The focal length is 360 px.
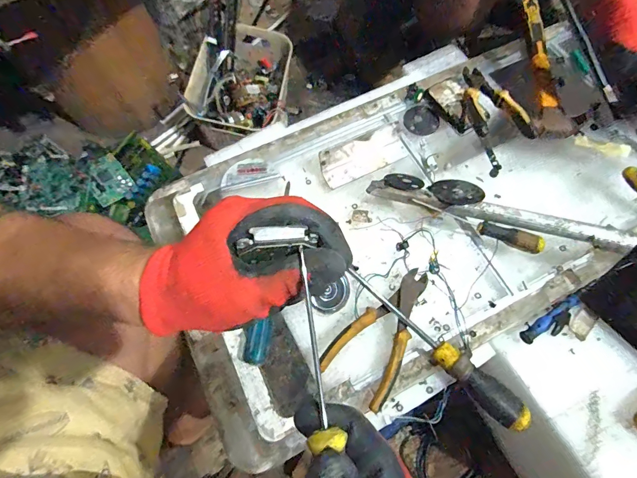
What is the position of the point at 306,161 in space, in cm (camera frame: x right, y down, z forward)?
(-1.6, -11.8, 56.0)

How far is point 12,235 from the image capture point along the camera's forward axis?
0.26 m

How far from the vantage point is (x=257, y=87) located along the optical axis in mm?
851

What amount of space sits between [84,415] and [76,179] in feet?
2.05

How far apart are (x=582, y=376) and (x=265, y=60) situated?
93.1cm

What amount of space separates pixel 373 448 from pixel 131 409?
0.971 ft

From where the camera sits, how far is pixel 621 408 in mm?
375

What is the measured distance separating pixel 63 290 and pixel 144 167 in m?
0.67

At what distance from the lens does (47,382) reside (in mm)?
327

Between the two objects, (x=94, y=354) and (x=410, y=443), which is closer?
(x=94, y=354)

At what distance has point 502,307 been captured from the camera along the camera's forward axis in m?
0.44

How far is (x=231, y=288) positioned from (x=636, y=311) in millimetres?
463

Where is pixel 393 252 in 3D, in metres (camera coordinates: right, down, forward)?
(0.102, 0.018, 0.479)

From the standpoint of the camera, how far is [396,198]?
0.48 metres

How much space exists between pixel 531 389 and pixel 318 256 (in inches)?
14.08

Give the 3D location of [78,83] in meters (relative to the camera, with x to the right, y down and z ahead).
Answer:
(-0.564, -0.370, 0.924)

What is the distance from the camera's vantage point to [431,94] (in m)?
0.56

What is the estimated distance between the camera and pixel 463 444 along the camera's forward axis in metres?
0.61

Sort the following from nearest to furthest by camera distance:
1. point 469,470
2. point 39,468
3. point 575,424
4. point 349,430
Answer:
point 349,430 → point 39,468 → point 575,424 → point 469,470

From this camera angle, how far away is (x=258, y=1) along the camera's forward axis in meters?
1.16

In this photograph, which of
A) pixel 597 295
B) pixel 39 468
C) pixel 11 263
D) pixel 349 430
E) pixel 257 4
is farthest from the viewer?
pixel 257 4

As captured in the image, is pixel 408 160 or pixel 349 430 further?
pixel 408 160

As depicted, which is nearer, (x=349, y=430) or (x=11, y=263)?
(x=349, y=430)
